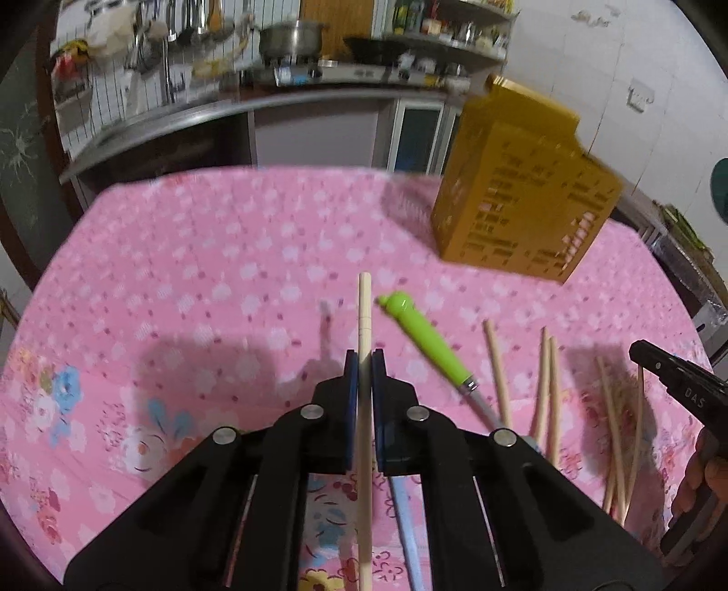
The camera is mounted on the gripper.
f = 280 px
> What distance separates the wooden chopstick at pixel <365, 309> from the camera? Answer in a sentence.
The z-distance from the camera to the wooden chopstick at pixel <365, 309> is 5.1 in.
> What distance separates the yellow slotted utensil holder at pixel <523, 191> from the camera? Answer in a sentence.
The z-distance from the camera to the yellow slotted utensil holder at pixel <523, 191> is 7.2 in.
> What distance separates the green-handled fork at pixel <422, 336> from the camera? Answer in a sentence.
The z-distance from the camera to the green-handled fork at pixel <422, 336> is 7.0 in.
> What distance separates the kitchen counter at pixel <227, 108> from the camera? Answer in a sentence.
The z-distance from the camera to the kitchen counter at pixel <227, 108> is 24.0 in.
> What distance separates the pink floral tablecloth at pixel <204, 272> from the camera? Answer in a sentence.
The z-distance from the camera to the pink floral tablecloth at pixel <204, 272> is 7.9 in.
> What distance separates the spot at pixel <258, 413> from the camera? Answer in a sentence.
The z-distance from the camera to the spot at pixel <258, 413> is 5.5 in.
